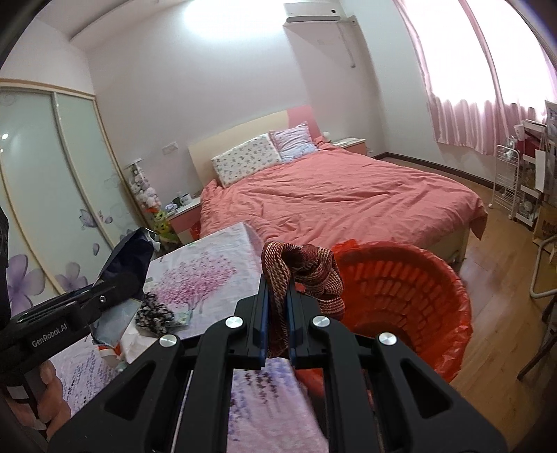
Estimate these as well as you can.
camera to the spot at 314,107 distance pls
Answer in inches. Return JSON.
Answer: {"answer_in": 91.9}
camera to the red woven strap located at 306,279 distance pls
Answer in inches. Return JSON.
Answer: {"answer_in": 4.6}
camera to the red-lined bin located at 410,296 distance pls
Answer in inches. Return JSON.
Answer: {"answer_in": 13.3}
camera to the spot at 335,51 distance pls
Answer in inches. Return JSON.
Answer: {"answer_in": 81.7}
